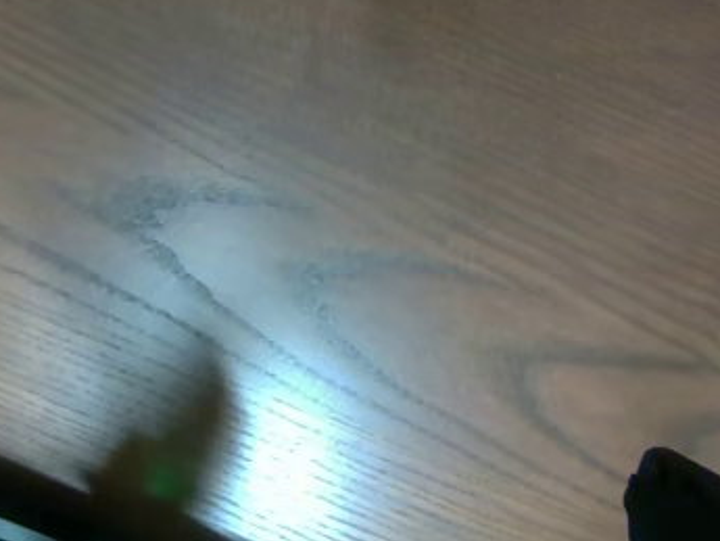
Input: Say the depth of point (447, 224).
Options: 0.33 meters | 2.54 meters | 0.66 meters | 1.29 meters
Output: 0.33 meters
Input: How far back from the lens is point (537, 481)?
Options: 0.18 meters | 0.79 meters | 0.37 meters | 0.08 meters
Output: 0.37 meters
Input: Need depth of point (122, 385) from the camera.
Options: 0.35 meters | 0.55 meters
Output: 0.35 meters
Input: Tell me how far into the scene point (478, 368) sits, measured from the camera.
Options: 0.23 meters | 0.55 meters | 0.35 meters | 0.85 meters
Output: 0.35 meters
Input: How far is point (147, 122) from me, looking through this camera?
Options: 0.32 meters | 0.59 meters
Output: 0.32 meters
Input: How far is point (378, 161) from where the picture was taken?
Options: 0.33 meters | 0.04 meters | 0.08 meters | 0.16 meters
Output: 0.33 meters
